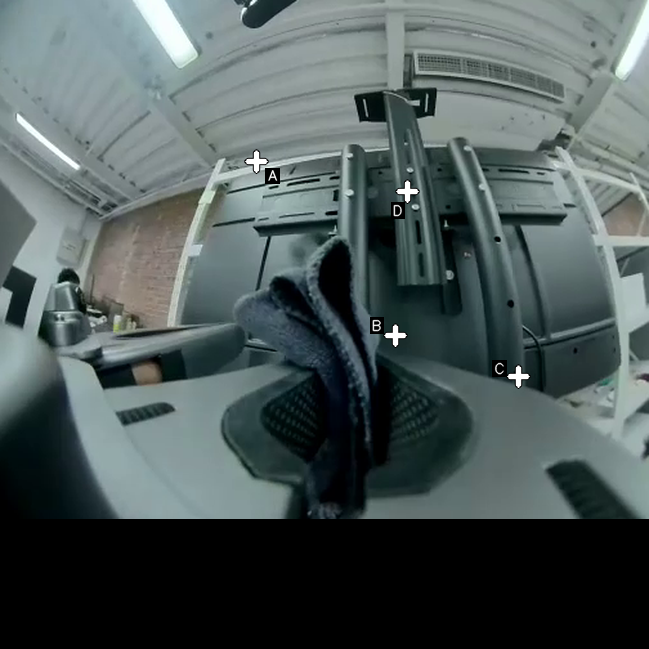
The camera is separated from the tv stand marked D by 32.4 cm.
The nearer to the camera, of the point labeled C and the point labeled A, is the point labeled C.
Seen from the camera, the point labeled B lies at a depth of 29.0 cm.
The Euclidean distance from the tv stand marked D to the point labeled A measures 215.1 cm.
